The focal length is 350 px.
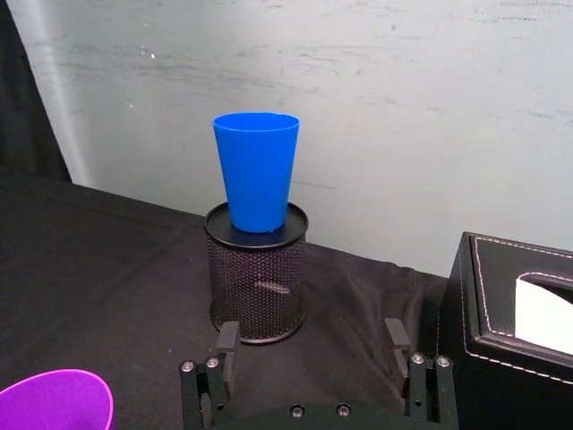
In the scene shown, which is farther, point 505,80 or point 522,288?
point 505,80

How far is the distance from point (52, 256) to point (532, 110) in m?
0.699

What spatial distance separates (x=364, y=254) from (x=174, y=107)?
541 millimetres

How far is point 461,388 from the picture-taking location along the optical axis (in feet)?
0.647

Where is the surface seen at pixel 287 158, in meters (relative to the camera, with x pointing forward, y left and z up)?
(0.247, -0.001, 0.040)

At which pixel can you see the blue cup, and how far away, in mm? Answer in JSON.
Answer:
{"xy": [256, 170], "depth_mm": 240}

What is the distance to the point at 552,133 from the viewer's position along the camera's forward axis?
54.6 centimetres

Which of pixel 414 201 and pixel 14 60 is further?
pixel 14 60

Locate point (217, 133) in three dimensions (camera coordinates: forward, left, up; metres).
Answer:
(0.243, 0.047, 0.057)

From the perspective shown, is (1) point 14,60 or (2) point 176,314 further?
(1) point 14,60

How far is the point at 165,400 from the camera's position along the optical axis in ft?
0.810

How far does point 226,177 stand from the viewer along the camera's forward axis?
258 millimetres

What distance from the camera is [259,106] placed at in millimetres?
718

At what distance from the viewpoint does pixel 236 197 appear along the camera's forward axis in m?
0.261

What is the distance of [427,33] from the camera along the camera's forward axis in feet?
1.820

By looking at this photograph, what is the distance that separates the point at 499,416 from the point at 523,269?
3.78 inches

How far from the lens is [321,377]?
10.56 inches

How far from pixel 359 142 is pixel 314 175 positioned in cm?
11.7
